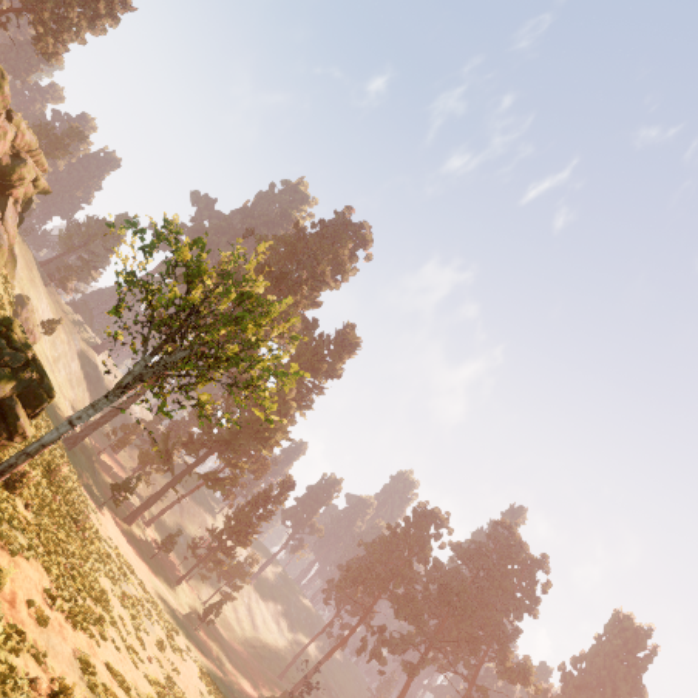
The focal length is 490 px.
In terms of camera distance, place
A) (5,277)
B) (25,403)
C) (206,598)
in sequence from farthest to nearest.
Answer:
(206,598) → (5,277) → (25,403)

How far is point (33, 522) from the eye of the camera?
15028 millimetres

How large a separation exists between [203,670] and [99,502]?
51.3 ft

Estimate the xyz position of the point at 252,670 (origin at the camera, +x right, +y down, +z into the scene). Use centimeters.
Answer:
(-1197, 3955, 6156)

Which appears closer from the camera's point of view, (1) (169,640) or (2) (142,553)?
(1) (169,640)

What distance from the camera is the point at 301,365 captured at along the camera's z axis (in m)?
56.3

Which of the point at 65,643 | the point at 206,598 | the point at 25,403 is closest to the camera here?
the point at 65,643

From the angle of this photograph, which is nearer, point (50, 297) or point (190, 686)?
point (190, 686)

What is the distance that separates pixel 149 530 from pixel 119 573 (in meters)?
34.6

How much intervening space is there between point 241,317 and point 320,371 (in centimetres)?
4262

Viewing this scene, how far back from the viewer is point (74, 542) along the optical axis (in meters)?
20.6

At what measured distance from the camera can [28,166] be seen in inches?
1073

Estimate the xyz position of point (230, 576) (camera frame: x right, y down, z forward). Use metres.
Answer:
(-15.74, 30.07, 65.94)

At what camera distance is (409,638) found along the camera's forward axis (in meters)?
59.2

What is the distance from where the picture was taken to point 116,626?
20520 mm

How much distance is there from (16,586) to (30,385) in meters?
5.92

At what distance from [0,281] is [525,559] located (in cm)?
6933

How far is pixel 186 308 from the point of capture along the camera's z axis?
12.8 m

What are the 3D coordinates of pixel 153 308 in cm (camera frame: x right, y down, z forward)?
(-640, -136, 1605)

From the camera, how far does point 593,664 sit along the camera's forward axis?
72.8 metres

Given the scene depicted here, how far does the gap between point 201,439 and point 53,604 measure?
1828 inches

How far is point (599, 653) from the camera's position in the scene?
241 ft

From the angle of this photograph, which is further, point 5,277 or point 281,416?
point 281,416
